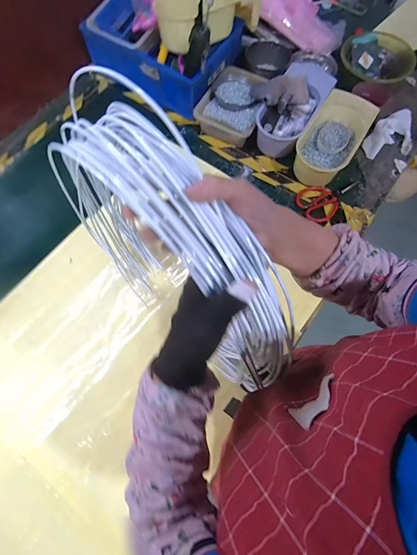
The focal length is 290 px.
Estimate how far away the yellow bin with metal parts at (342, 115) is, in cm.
81.6
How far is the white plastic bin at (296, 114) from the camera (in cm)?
85.2
